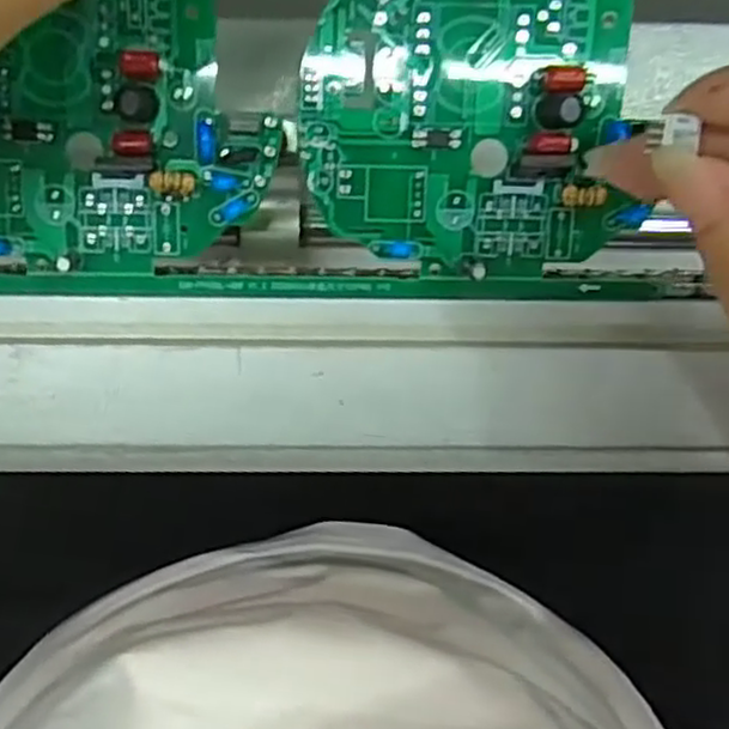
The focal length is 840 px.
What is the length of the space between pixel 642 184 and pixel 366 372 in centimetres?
8.4

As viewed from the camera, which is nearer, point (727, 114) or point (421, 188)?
point (727, 114)

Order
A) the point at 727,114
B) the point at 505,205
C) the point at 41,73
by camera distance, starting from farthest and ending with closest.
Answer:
the point at 505,205 > the point at 41,73 > the point at 727,114

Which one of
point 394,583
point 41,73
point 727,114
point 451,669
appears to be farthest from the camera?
point 394,583

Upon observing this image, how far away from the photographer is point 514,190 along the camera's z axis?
0.743ft

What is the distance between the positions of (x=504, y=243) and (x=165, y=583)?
23.3 cm

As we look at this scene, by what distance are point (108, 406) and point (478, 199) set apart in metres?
0.113

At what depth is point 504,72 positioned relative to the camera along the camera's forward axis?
218mm

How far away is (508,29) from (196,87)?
3.17 inches

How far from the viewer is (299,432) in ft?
0.740

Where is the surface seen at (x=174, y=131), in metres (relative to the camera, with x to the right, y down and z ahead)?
(-0.049, -0.060, 0.213)

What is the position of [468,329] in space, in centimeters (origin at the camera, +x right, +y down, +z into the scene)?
(2.8, -0.9, 22.9)

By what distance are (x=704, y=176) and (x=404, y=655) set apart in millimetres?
201

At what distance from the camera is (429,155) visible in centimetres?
22.1

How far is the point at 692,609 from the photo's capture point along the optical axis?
0.435 metres

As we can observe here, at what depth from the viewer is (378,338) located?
0.226 metres

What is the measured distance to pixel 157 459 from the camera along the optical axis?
223 millimetres

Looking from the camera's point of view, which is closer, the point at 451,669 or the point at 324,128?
the point at 324,128

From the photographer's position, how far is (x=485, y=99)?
0.219 meters

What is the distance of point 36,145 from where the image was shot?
21.0cm

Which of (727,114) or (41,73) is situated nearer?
(727,114)

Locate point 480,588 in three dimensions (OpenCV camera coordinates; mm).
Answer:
(51, 99, 376)

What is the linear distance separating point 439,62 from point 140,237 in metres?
0.090
